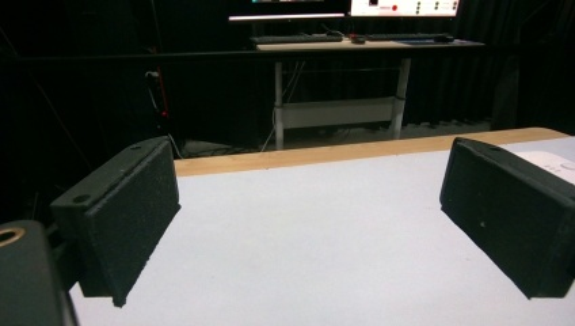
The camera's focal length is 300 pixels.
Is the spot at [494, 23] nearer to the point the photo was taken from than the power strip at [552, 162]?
nope
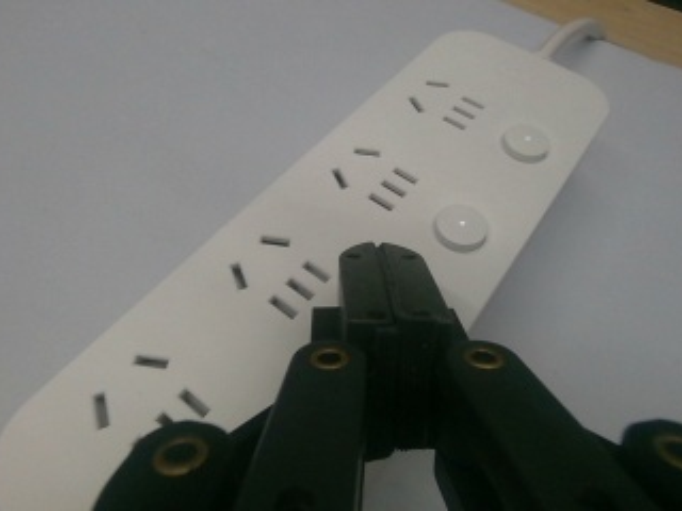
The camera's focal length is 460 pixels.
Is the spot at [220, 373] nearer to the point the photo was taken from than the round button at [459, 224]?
yep
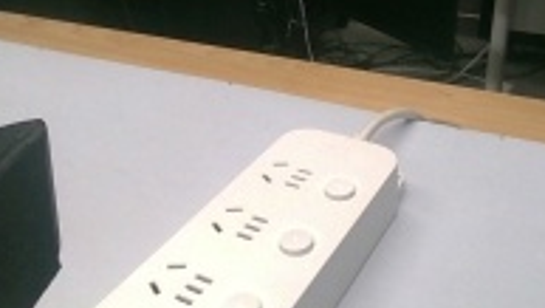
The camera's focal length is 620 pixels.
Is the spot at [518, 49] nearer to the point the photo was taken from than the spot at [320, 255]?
nope
